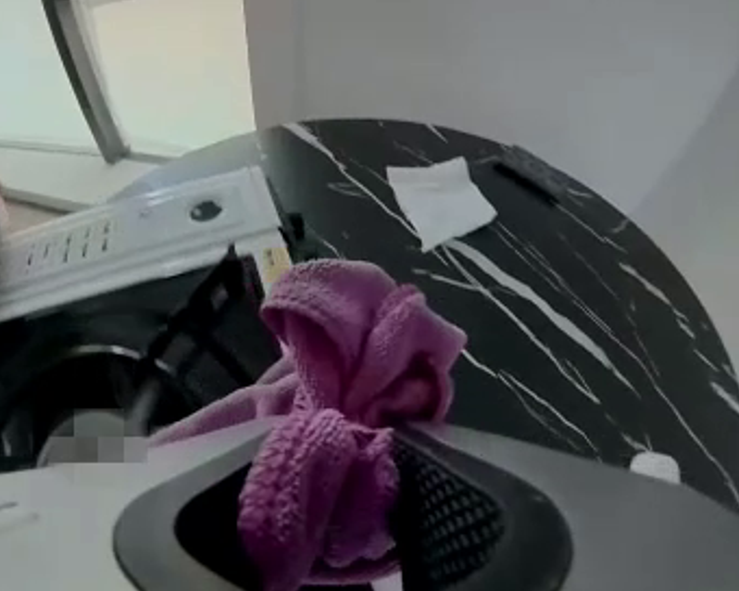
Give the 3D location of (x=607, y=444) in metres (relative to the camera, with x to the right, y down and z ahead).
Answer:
(0.199, 0.128, 0.238)

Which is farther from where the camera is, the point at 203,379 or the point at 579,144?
the point at 579,144

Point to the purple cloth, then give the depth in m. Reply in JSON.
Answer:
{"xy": [342, 381], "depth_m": 0.112}

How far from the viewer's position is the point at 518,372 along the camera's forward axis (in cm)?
26.4

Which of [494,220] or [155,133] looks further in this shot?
[155,133]

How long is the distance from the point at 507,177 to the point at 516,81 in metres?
0.349

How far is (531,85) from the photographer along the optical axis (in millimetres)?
570

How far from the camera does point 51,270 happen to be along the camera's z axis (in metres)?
0.161

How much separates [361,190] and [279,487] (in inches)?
12.99

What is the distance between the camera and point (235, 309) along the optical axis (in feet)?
0.571

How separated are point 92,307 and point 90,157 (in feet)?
5.691

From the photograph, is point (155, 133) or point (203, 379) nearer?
point (203, 379)

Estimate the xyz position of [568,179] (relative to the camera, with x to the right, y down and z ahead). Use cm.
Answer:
(28.5, -15.8, 41.3)

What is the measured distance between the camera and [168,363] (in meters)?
0.144

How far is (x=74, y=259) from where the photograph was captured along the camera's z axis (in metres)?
0.168

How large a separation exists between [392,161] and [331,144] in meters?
0.084

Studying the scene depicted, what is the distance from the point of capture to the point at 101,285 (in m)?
0.165

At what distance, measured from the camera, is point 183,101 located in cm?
99.8
